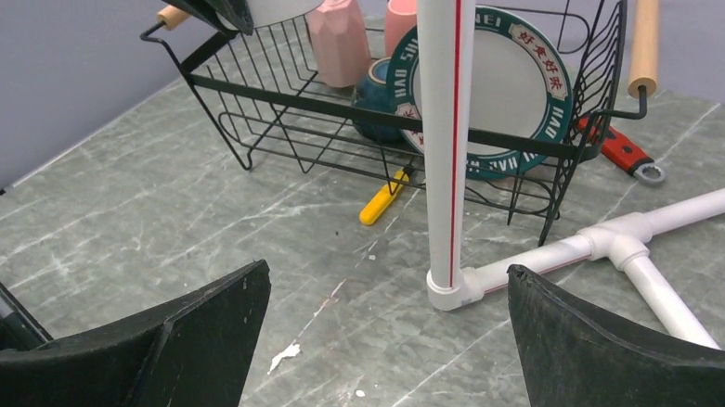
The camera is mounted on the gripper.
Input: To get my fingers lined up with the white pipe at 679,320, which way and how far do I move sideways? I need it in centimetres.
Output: 24.8 right
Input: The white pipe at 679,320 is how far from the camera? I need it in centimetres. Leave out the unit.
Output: 34.8
